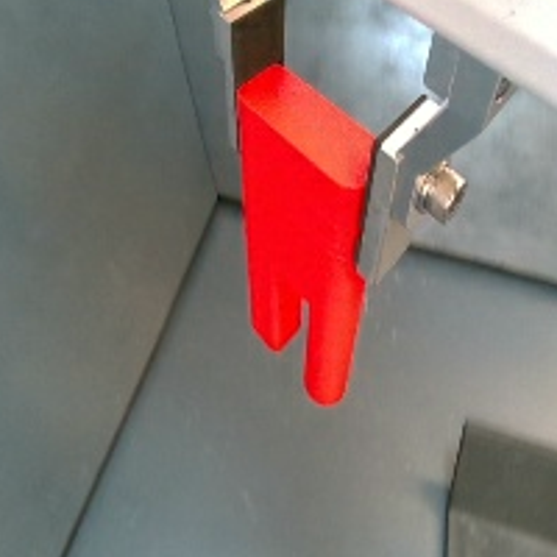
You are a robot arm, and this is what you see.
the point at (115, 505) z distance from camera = 0.264 m
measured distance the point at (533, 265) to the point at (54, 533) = 0.348 m
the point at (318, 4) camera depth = 0.344 m
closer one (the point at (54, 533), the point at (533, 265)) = The point at (54, 533)
